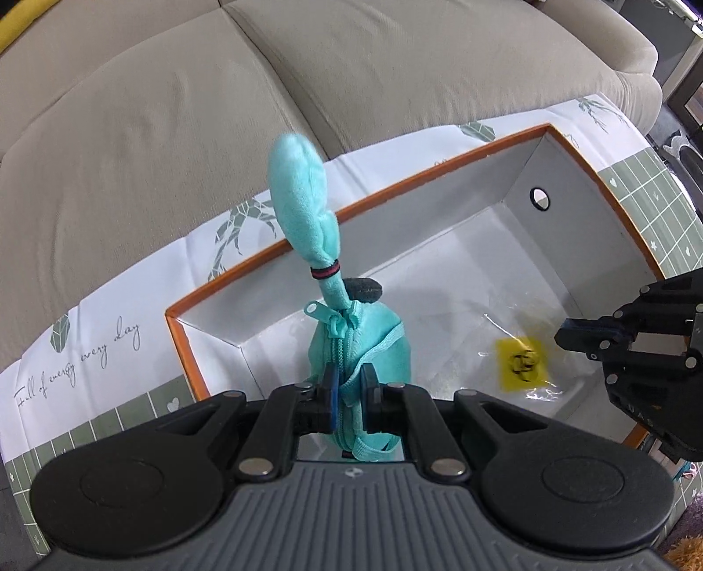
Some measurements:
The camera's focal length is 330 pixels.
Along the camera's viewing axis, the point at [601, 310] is 23 cm out.
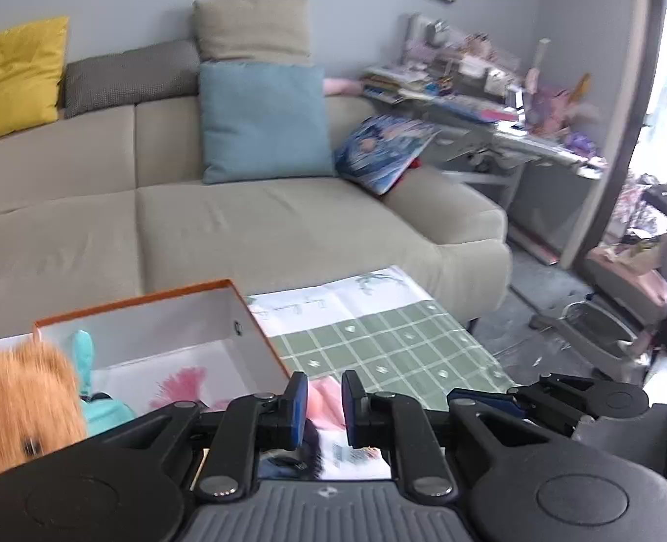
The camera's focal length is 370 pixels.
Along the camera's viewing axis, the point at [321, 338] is 57 cm out.
